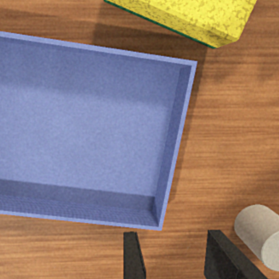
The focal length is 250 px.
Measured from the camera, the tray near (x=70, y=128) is 20.3 cm away.
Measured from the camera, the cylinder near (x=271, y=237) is 20.3 cm away.
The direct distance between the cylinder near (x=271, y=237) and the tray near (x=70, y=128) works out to 18.2 cm.
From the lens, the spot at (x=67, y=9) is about 18.8 cm away.
